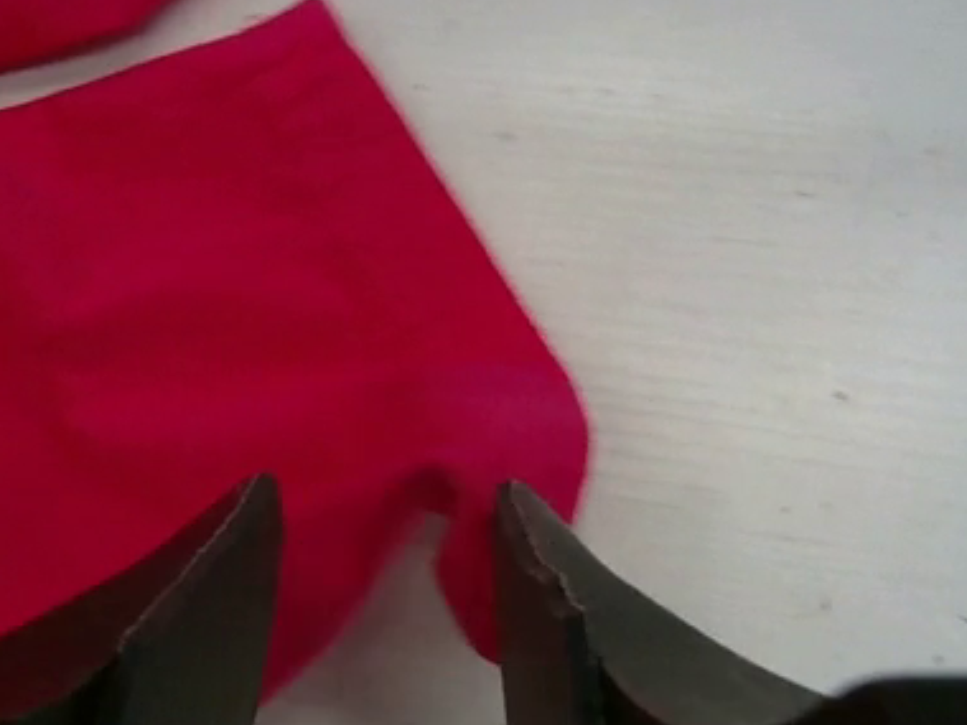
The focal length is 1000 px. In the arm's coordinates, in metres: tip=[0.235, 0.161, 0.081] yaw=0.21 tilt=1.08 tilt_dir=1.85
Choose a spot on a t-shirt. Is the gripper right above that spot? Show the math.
T-shirt: pixel (118, 354)
Going straight down, the gripper lands at: (433, 529)
Offset right in the picture: about -0.070 m
Offset up in the picture: about 0.038 m
Picture right, in the arm's axes = (cos(yaw), sin(yaw)) = (cos(0.21), sin(0.21)) = (0.978, 0.208)
Picture up, in the arm's axes = (-sin(yaw), cos(yaw)) = (-0.208, 0.978)
Move = offset right * picture right + offset up * picture up = -0.070 * (0.978, 0.208) + 0.038 * (-0.208, 0.978) = (-0.076, 0.023) m
New position = tip + move = (0.235, 0.161) + (-0.076, 0.023) = (0.159, 0.184) m
Distance to move = sqrt((-0.076)^2 + 0.023^2) = 0.079 m
Lined up (within 0.02 m)? 0.079 >= 0.02, so no
